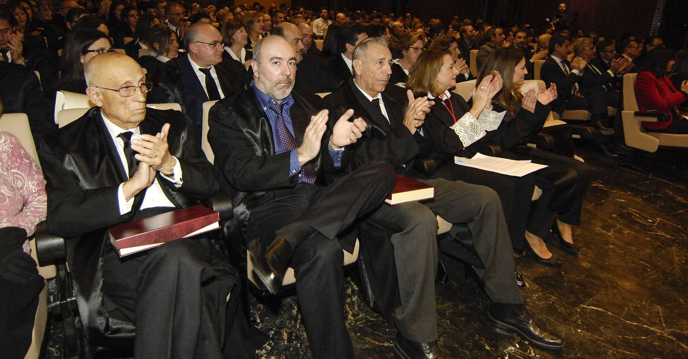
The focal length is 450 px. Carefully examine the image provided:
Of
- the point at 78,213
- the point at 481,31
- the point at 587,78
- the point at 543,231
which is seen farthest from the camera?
the point at 481,31

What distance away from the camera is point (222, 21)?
871 cm

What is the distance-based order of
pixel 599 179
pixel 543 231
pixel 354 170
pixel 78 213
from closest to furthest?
pixel 78 213 → pixel 354 170 → pixel 543 231 → pixel 599 179

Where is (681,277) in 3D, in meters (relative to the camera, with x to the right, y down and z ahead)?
(2.08, 0.60, 2.75)

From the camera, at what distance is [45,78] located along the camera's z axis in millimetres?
3650

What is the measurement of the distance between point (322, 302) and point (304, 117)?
3.10ft

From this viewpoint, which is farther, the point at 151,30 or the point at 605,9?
the point at 605,9

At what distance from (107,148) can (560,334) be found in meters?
2.21

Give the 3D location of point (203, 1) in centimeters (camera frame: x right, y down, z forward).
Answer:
(-481, -613, 1560)

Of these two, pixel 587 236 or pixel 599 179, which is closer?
pixel 587 236

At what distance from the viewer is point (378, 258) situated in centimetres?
211

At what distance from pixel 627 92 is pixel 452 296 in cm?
352

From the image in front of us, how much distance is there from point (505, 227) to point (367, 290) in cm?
73

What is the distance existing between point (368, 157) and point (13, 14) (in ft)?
16.2

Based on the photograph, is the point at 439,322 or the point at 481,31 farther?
the point at 481,31

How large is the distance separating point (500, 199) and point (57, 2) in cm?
1404

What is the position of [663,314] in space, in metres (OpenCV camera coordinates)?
(1.70, 0.72, 2.37)

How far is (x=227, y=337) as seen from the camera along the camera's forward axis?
6.03ft

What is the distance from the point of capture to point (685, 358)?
206cm

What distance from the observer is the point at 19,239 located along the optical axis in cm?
151

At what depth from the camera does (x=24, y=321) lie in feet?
4.53

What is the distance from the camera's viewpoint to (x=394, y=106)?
2664 millimetres

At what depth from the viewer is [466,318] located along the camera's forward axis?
2.29m
